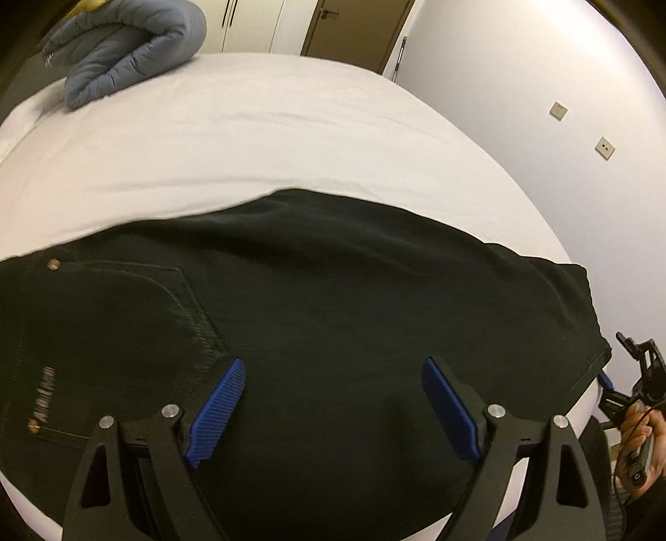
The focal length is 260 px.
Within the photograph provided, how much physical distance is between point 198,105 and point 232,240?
335mm

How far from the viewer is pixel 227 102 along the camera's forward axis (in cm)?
32.1

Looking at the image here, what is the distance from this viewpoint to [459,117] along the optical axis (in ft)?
5.46

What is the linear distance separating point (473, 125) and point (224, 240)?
7.519ft

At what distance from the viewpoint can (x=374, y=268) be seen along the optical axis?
0.17m

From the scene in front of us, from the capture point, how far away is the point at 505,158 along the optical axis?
1375mm

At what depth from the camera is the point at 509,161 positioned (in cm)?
134.7

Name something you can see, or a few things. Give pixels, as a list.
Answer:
- white bed (249, 137)
- black pants (312, 291)

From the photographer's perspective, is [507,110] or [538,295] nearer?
[538,295]

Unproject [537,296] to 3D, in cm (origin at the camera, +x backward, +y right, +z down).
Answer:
(-20.0, 21.4, 0.9)

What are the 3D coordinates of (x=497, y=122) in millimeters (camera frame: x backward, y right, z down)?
(-1333, 1284, -1264)

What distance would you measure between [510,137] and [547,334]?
1934 millimetres

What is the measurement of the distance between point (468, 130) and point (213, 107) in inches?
84.90

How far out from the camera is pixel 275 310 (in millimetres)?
145

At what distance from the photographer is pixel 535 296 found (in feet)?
0.65

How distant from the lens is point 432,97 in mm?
1885
